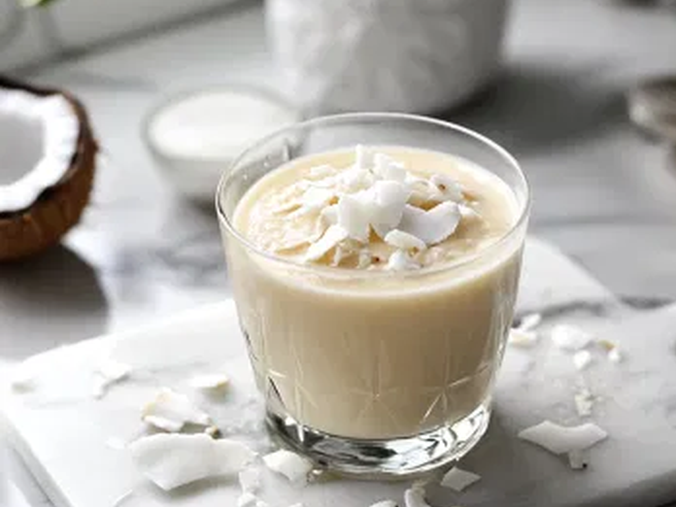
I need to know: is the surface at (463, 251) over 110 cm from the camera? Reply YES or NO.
NO
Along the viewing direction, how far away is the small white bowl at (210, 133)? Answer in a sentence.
The camera is separated from the small white bowl at (210, 133) by 98.1 cm.
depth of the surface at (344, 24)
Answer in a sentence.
Relative to the camera, the surface at (344, 24) sits at a depth of 100.7 cm.
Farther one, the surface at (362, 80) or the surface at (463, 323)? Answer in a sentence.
Of the surface at (362, 80) and the surface at (463, 323), the one with the larger depth is the surface at (362, 80).
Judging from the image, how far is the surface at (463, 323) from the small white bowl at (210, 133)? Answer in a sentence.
A straight line from the surface at (463, 323) to the small white bowl at (210, 133) would be 21.3 cm long.
